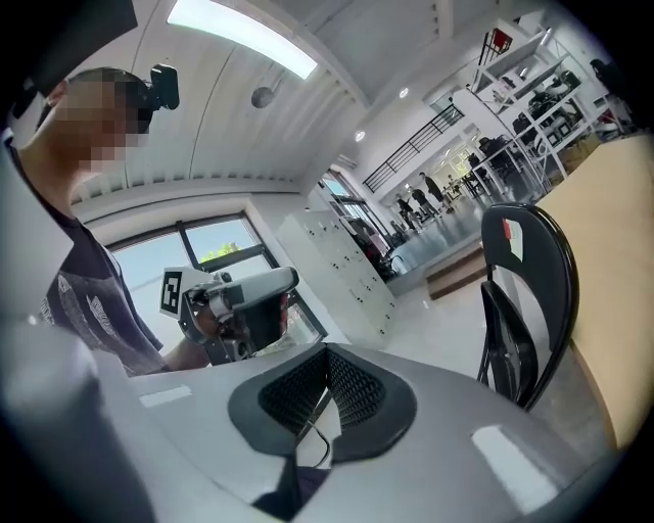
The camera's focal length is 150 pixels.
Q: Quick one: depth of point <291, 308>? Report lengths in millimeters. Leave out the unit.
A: 2021
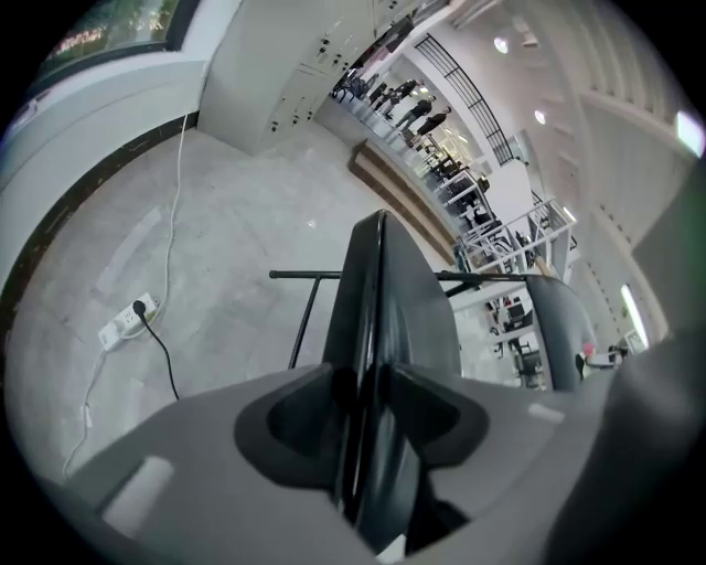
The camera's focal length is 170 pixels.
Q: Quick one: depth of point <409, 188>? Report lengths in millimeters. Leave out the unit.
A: 1638
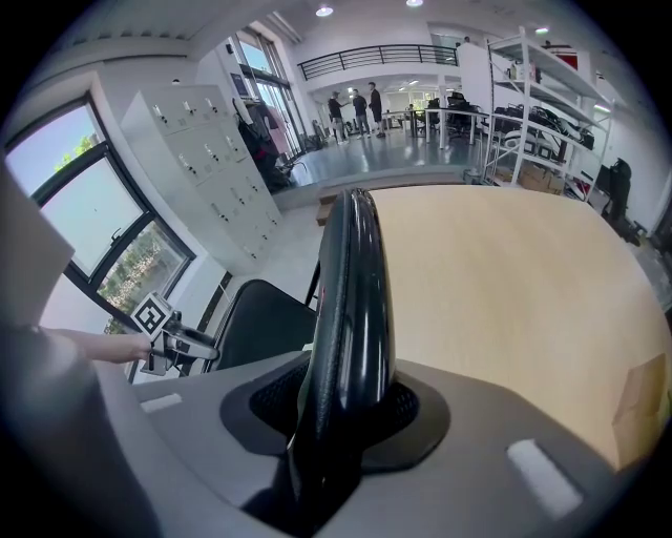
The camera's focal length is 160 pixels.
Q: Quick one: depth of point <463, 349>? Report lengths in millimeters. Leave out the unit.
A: 143
